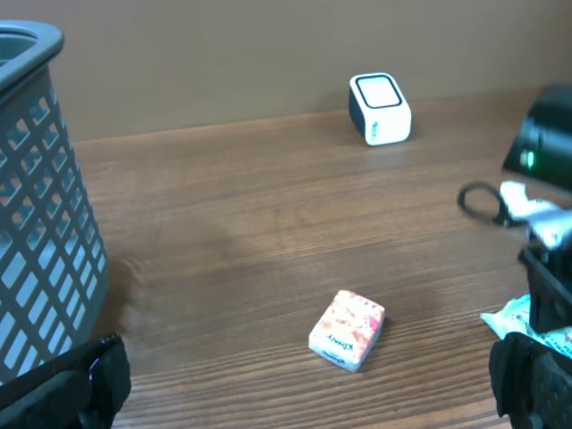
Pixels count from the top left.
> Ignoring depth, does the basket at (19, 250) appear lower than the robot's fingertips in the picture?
no
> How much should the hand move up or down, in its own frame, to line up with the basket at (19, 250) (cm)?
7.2 down
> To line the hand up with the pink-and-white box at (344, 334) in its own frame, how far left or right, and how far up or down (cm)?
2.9 to the right, then 21.1 down
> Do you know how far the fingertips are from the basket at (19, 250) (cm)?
28.1
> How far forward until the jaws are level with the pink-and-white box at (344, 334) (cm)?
23.1
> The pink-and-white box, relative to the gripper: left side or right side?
right
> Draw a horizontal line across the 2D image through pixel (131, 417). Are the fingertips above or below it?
above
